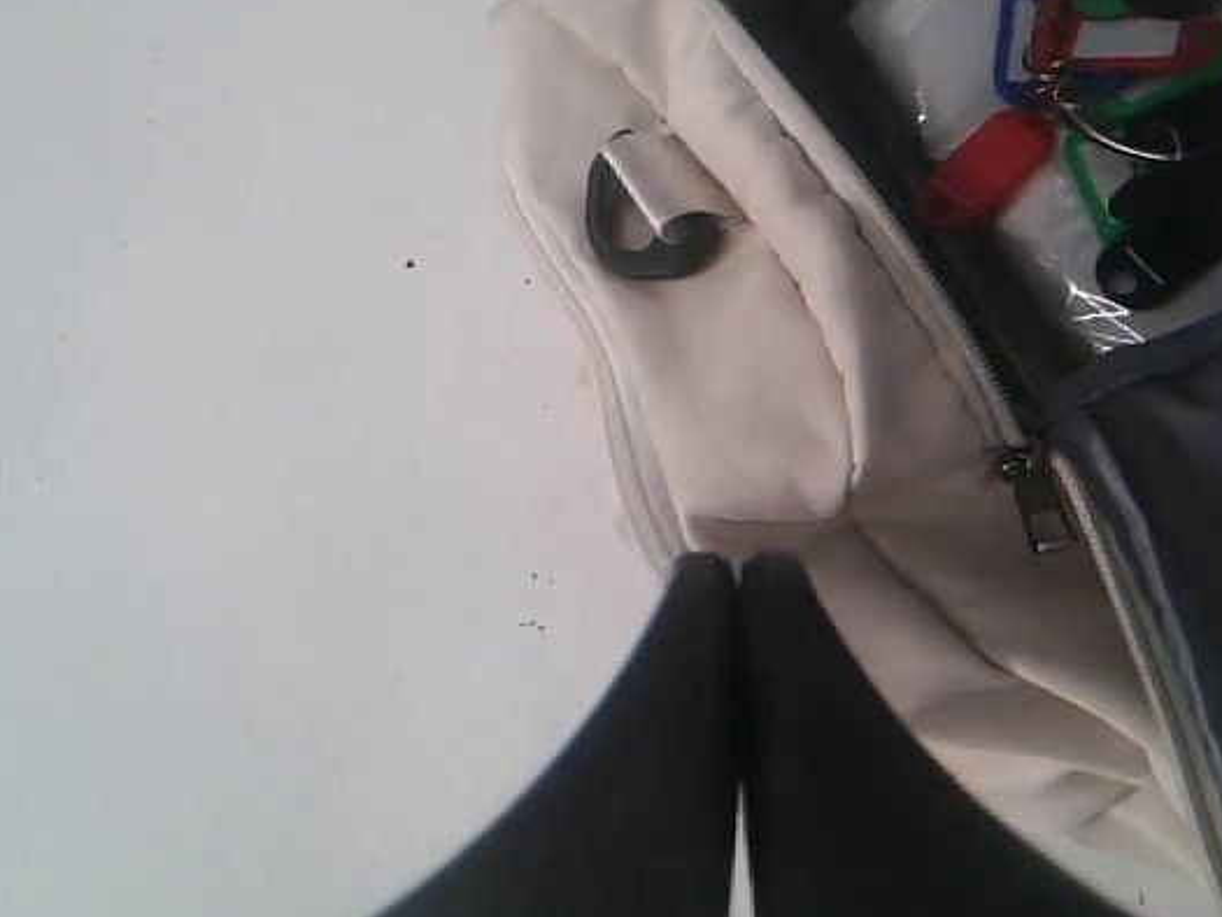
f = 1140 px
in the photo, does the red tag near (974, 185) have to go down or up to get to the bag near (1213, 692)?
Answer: down
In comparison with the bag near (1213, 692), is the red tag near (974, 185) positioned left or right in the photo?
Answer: left
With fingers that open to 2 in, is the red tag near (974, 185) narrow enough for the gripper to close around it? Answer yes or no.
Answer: yes
